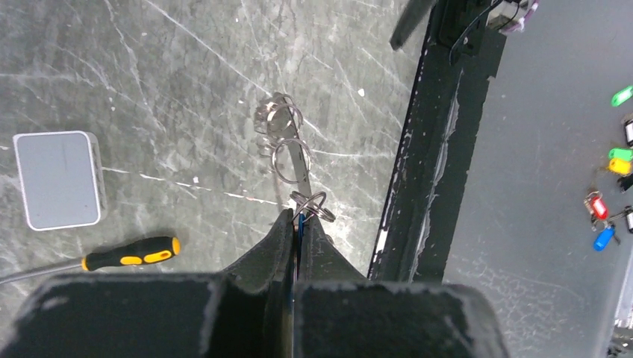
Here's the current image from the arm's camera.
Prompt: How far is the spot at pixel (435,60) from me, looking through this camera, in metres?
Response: Somewhere near 0.460 metres.

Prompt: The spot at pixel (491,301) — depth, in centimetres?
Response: 51.5 centimetres.

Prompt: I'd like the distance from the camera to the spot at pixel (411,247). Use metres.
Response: The camera is 0.472 metres from the spot at pixel (411,247).

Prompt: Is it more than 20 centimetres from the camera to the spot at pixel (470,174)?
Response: yep

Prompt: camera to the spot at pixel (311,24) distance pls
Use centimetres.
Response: Roughly 41.6 centimetres from the viewpoint.

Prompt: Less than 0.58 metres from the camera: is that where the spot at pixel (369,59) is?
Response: yep

